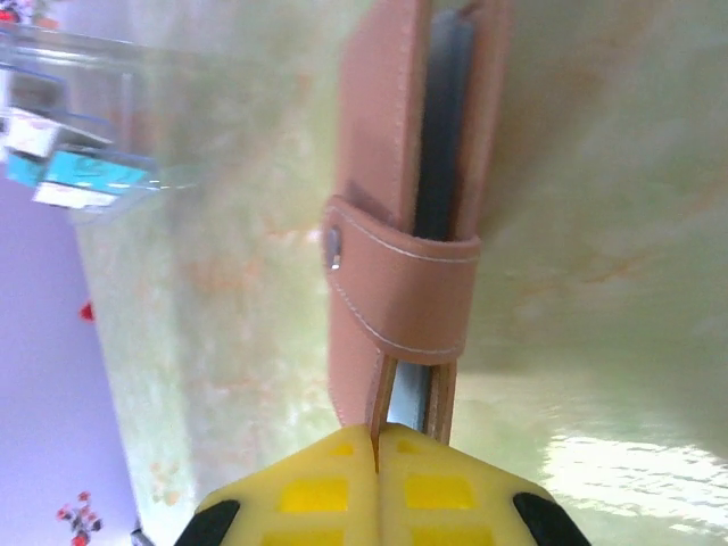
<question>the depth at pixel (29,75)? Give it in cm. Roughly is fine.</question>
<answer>About 27 centimeters from the camera.</answer>
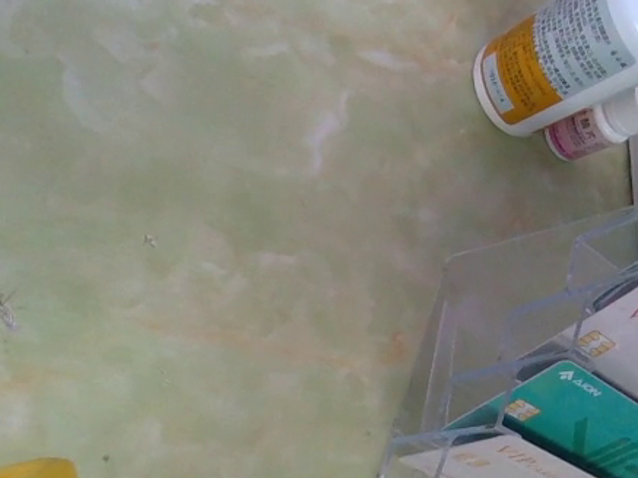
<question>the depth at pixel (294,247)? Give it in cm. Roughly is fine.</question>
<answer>About 21 centimeters from the camera.</answer>
